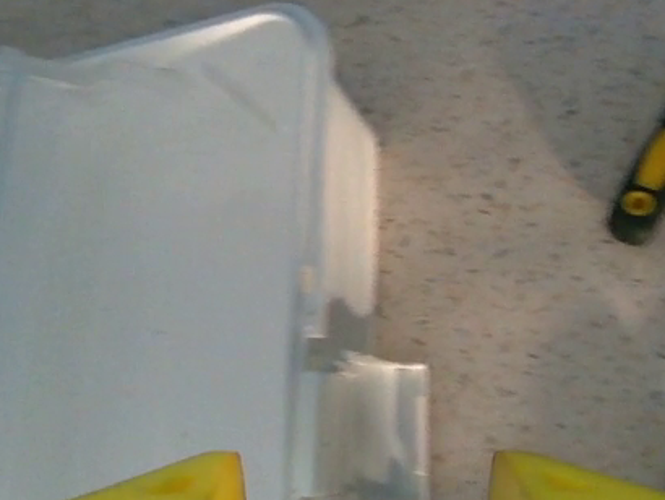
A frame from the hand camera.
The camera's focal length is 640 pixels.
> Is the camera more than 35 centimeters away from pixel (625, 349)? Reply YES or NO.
NO
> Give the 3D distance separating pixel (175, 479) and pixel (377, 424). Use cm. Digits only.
14.4
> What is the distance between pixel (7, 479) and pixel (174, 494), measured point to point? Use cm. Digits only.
22.7
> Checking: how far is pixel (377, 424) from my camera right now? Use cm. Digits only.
21.7
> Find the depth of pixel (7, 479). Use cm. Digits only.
26.2
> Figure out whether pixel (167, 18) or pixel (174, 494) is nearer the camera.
pixel (174, 494)
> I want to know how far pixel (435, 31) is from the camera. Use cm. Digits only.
26.0
